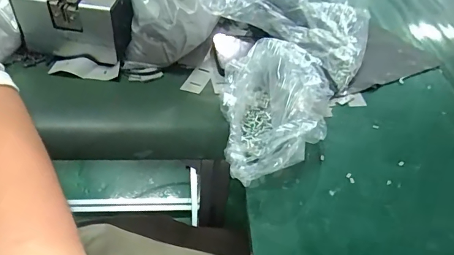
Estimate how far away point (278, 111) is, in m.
0.377
